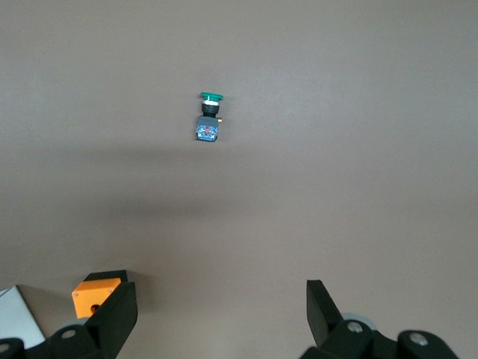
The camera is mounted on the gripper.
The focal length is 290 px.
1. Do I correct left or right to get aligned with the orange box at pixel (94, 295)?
Left for the orange box at pixel (94, 295).
